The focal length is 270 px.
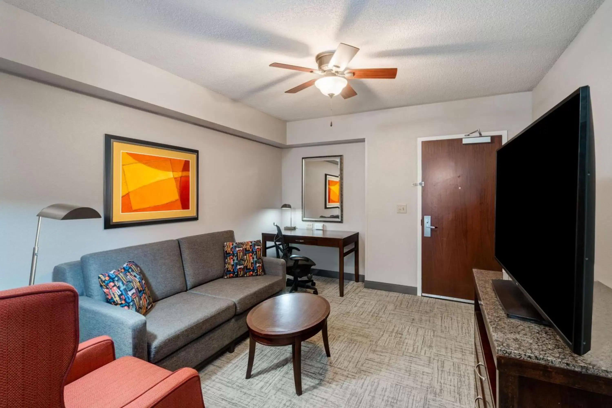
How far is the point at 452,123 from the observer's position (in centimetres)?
337

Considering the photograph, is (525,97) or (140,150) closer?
(140,150)

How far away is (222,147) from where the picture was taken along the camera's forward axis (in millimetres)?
3480

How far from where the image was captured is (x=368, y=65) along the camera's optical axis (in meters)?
2.45

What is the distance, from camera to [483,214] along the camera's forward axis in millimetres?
3209

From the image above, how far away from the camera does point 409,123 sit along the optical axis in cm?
358

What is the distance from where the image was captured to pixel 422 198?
11.5 ft

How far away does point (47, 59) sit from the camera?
5.94ft

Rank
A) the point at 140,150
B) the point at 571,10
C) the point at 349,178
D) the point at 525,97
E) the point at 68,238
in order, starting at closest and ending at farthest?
the point at 571,10, the point at 68,238, the point at 140,150, the point at 525,97, the point at 349,178

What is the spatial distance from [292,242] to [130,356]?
2.50 metres

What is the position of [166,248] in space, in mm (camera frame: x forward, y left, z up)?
(2539, 1307, -422)

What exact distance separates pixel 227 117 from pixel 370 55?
179cm

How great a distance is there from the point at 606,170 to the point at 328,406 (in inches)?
86.8

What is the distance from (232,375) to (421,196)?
9.45ft

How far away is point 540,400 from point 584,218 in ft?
1.98

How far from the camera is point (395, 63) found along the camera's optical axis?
7.87 feet

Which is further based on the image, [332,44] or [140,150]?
[140,150]

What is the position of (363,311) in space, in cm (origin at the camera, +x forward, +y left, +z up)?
(308, -66, -123)

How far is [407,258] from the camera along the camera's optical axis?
361 centimetres

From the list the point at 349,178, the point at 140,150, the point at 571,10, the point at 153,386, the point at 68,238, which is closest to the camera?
the point at 153,386

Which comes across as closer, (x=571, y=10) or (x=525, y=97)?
(x=571, y=10)

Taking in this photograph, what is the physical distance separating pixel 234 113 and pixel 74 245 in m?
2.11

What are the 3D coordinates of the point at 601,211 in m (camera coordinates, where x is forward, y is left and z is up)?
(1.65, -1.80, -0.05)
